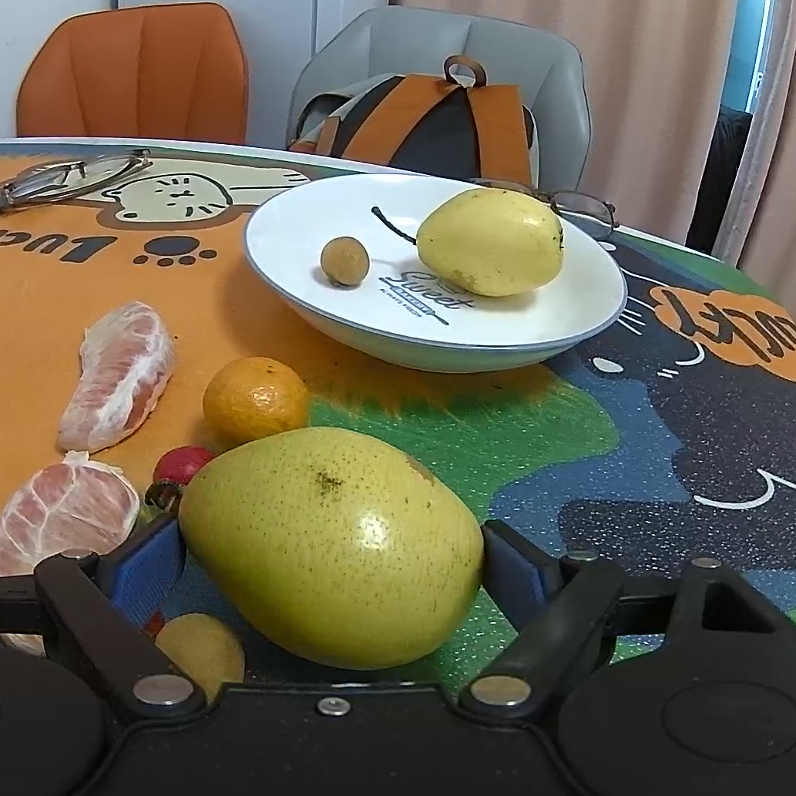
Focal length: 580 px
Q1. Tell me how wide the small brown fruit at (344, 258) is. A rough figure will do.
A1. approx. 1 inch

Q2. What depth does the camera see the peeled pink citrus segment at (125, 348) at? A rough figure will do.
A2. approx. 9 inches

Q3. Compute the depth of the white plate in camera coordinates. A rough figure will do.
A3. approx. 12 inches

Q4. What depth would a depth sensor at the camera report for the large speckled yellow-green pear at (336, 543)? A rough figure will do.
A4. approx. 4 inches

